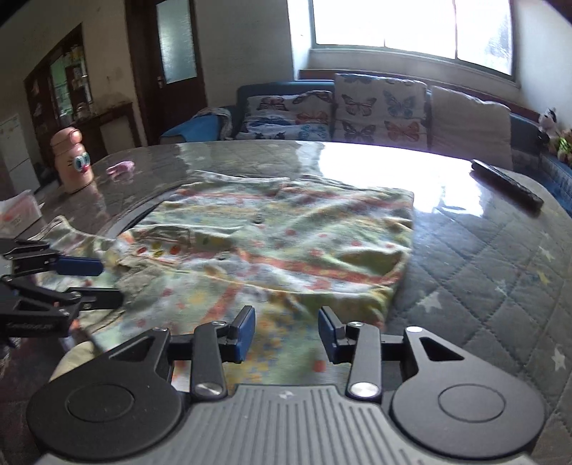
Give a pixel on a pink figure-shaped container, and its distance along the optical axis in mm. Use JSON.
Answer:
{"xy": [72, 161], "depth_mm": 430}

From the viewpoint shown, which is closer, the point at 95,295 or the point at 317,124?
the point at 95,295

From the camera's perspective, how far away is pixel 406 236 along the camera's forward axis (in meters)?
0.243

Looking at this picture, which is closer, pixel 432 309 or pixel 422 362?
pixel 422 362

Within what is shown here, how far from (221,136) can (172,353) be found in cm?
176.0

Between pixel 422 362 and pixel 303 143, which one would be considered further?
pixel 303 143

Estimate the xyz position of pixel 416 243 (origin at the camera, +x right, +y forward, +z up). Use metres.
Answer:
(0.134, 0.250, 0.005)

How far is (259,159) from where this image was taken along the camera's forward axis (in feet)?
1.495

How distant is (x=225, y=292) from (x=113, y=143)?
324.8cm

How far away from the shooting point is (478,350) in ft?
0.493

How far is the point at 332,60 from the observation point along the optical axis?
1942 millimetres

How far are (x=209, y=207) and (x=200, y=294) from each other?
17.1cm

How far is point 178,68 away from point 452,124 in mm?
2525

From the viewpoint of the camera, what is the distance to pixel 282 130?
1518 mm

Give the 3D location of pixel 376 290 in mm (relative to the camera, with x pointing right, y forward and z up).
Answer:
(65, 182, -30)

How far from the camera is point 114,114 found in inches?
80.06

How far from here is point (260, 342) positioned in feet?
0.552

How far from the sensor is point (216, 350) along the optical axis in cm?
7.8
